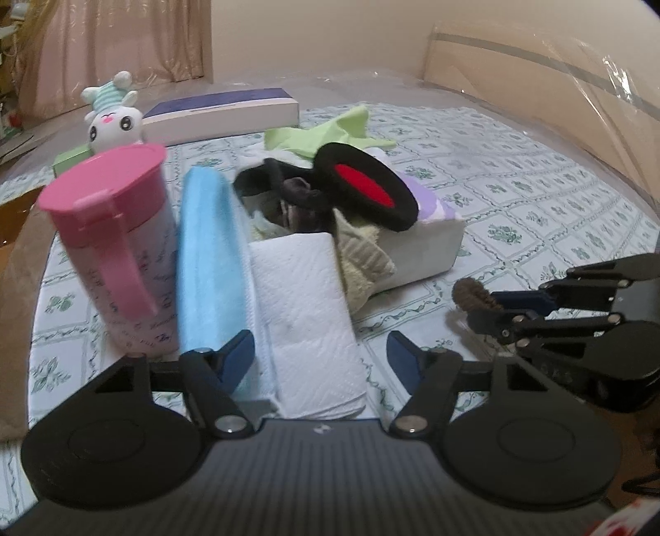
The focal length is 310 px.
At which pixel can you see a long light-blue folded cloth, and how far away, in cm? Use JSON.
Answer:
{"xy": [208, 264], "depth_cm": 18.1}

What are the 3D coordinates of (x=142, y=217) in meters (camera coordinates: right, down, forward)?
(-0.101, -0.024, 0.150)

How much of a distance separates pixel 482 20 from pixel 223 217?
5.917ft

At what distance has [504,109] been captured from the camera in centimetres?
115.7

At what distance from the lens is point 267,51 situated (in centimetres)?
119.6

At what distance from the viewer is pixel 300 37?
47.61 inches

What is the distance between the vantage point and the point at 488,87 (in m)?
1.21

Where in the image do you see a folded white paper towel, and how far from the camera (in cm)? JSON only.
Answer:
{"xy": [309, 322], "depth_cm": 17.9}

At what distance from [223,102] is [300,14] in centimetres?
98.1

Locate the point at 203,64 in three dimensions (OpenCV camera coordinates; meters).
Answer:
(-0.746, -1.229, 1.543)

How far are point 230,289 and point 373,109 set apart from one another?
2.429 ft

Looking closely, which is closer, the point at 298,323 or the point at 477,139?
the point at 298,323

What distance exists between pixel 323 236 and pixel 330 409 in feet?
0.35

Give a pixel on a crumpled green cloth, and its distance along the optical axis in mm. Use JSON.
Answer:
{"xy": [330, 132], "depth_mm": 289}

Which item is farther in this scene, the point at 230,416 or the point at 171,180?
the point at 171,180

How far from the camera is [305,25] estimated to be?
3.856 ft

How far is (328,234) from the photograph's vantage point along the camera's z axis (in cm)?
19.9

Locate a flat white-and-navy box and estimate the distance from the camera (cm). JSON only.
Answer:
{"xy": [223, 114], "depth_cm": 54.7}

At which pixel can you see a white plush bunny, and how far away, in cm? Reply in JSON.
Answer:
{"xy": [114, 120], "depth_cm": 43.2}

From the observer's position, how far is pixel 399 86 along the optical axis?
1.20 metres

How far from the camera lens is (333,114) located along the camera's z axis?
70.3cm

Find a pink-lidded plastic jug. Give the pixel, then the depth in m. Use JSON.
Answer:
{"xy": [111, 231], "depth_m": 0.130}
